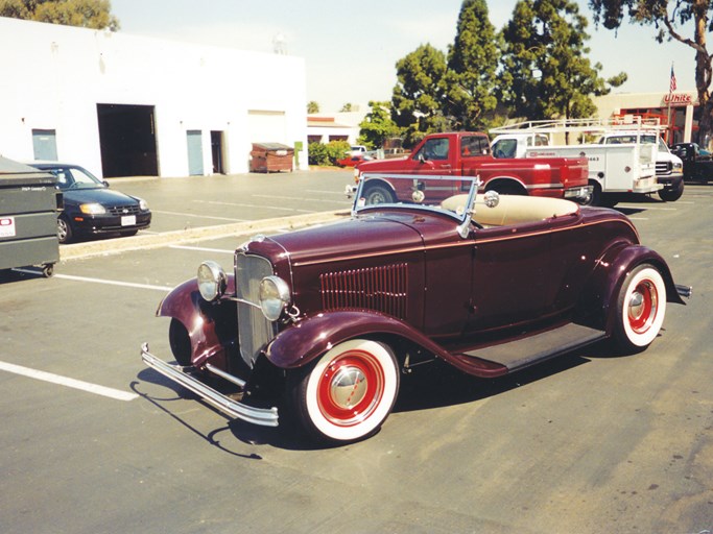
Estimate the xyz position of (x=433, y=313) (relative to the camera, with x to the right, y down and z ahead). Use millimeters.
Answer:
(535, 322, 4480)

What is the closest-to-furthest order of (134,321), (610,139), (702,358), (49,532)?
(49,532) < (702,358) < (134,321) < (610,139)

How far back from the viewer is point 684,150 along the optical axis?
958 inches

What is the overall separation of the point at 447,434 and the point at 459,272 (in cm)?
114

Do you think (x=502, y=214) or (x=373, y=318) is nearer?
(x=373, y=318)

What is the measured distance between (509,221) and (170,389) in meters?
3.10

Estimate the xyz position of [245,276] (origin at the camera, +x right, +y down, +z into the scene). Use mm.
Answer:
(-743, 67, 4348)

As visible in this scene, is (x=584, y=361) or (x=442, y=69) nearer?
(x=584, y=361)

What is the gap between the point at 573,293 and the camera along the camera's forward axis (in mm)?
5324

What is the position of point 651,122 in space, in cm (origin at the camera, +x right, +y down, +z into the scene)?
(1042, -510, 2284)

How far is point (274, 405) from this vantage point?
4.34 meters

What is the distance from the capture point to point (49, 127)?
82.6ft

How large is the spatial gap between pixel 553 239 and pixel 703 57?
29.9 metres

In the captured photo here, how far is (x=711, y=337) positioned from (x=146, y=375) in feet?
16.1

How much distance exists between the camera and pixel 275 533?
2977 mm

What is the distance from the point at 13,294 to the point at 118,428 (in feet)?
15.5

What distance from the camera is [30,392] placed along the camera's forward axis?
4805 mm

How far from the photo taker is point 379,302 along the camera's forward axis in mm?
4266

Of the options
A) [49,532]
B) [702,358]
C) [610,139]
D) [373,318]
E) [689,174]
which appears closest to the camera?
[49,532]

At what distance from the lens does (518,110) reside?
40000mm

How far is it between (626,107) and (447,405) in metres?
47.0

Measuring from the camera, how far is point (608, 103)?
153 ft
